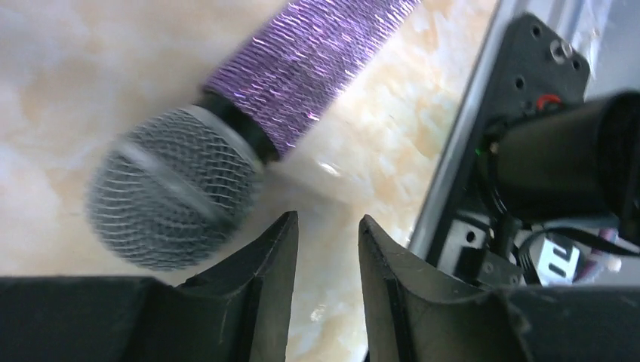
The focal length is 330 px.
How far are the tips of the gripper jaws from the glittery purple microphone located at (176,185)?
7.2 cm
